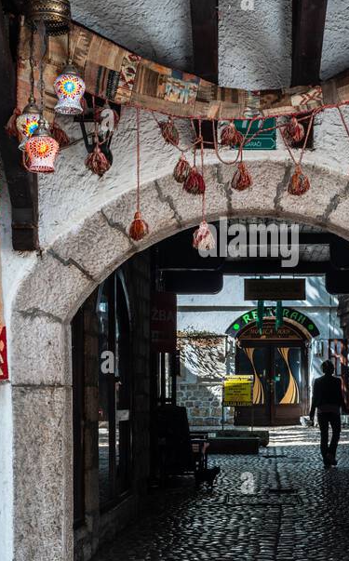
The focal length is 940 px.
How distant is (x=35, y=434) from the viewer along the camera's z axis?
4416mm

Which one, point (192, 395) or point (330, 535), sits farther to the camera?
point (192, 395)

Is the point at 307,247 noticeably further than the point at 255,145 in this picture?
Yes

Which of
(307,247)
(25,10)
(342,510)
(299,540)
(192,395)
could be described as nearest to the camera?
(25,10)

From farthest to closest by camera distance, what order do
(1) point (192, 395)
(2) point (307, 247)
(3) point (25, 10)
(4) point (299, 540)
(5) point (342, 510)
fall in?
1. (1) point (192, 395)
2. (2) point (307, 247)
3. (5) point (342, 510)
4. (4) point (299, 540)
5. (3) point (25, 10)

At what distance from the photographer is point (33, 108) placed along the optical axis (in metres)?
3.88

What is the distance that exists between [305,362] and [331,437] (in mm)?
8853

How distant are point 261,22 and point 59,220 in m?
1.36

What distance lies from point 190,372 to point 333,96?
17146 millimetres

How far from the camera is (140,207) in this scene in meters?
4.48

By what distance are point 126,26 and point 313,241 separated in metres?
9.18

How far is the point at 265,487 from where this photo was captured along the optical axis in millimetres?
11061

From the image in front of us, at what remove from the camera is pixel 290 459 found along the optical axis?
14389 mm

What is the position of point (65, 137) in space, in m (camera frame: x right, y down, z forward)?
(-0.49, -0.65, 4.34)

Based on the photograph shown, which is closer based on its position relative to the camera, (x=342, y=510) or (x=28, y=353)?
(x=28, y=353)

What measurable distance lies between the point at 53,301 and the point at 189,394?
16.6 meters

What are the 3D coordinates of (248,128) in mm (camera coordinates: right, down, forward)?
(351, -713, 4416)

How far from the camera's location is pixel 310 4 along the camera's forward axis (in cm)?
379

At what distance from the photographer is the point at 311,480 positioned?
459 inches

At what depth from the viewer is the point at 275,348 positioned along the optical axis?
71.7 ft

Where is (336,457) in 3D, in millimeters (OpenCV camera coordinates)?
(2437, 2662, 14025)

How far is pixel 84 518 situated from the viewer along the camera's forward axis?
23.3 feet

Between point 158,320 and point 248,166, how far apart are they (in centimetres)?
713
